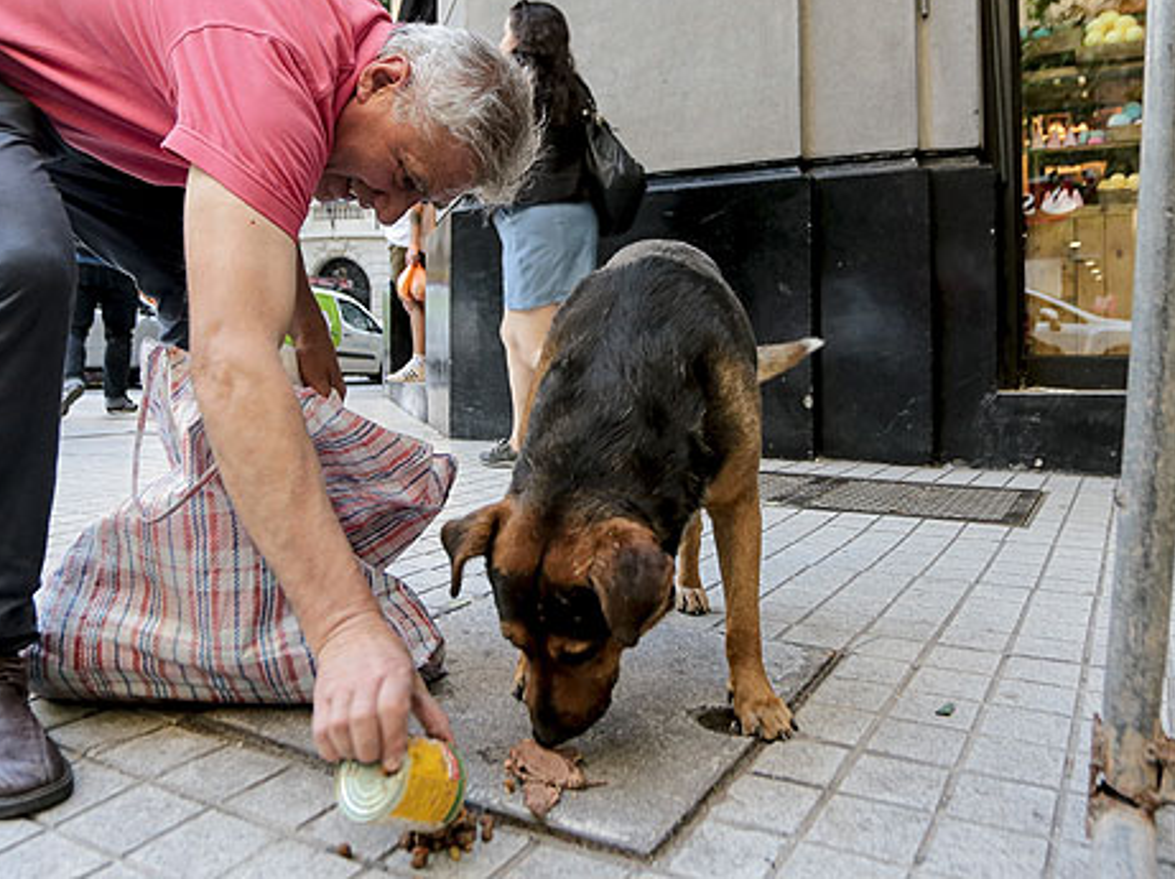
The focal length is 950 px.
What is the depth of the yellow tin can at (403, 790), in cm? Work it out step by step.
Edges: (335, 782), (466, 782)
True size ≈ 18.9 cm
Size in the image = 466 - 335 = 131 px
Distance = focal length · true size / size in the image = 950 · 18.9 / 131 = 137.1 cm
